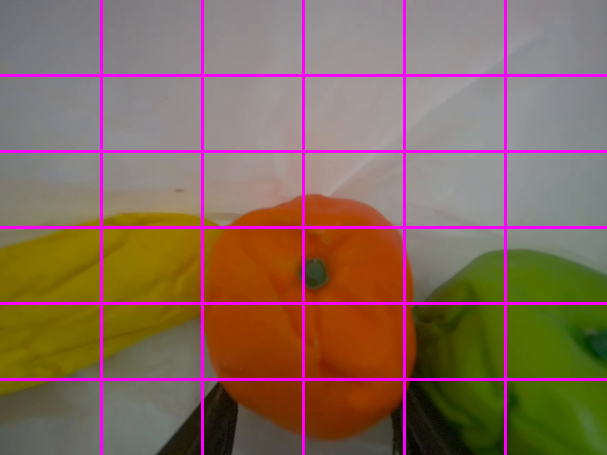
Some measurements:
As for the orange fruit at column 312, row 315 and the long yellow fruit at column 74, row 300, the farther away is the long yellow fruit.
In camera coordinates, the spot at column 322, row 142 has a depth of 17.5 cm.
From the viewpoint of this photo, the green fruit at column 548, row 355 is 5.9 cm away.
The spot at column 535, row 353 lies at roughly 6.0 cm from the camera.
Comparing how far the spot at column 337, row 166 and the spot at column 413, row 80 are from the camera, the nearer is the spot at column 337, row 166.
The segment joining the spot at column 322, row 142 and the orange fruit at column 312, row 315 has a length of 13.1 cm.
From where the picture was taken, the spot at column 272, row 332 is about 6.7 cm away.
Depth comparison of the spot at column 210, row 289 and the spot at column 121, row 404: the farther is the spot at column 121, row 404.
